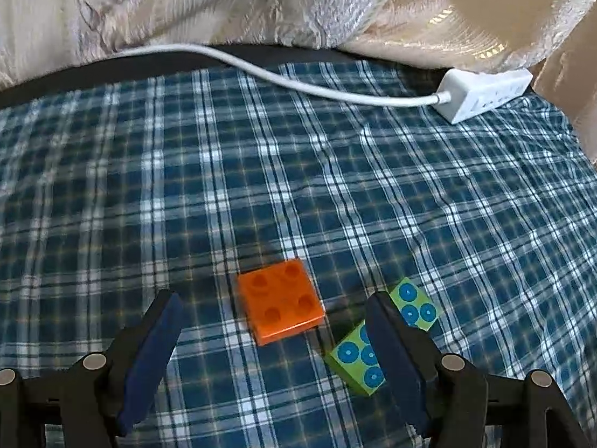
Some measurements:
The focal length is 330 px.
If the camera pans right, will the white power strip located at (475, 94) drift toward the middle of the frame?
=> yes
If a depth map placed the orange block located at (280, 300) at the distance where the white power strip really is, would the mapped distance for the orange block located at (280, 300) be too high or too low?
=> too high
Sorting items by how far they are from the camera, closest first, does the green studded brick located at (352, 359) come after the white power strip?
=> no
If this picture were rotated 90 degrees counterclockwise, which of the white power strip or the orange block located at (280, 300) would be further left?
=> the white power strip
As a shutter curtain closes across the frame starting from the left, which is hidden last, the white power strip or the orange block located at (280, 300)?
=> the white power strip
